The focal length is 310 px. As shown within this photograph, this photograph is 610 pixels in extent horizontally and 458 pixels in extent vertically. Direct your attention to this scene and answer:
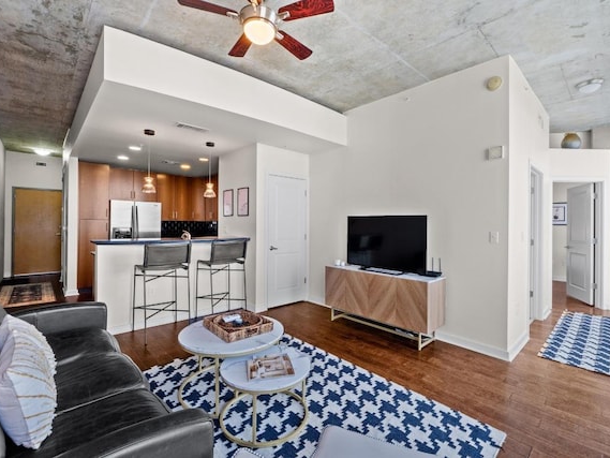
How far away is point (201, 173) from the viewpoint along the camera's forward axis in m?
7.23

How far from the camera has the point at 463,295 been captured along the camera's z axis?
10.8 feet

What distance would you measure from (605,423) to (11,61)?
5.90m

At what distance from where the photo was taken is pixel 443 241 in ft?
11.4

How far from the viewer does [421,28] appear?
2.62 meters

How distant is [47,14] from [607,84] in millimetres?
5632

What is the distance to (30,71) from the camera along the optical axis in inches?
135

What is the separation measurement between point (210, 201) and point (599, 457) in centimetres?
732

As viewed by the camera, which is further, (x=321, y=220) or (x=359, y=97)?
(x=321, y=220)

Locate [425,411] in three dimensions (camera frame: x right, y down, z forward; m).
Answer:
(0.83, 1.26, 2.15)

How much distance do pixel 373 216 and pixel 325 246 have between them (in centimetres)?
114

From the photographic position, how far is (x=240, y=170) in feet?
16.2

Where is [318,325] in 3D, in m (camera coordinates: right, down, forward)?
(0.18, 1.21, 3.95)

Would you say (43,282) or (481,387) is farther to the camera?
(43,282)

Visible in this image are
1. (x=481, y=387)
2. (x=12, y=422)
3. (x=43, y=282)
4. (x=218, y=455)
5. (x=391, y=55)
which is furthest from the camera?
(x=43, y=282)

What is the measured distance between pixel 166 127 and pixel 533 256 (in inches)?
194

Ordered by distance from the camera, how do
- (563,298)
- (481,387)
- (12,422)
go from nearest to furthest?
1. (12,422)
2. (481,387)
3. (563,298)

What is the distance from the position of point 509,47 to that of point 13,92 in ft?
18.5

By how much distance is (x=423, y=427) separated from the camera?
1985 mm

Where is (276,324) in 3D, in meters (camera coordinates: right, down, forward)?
(-0.23, 0.76, 2.51)

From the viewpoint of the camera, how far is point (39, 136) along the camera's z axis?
5.94 meters

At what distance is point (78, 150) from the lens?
5112 mm

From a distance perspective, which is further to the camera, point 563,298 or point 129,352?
point 563,298
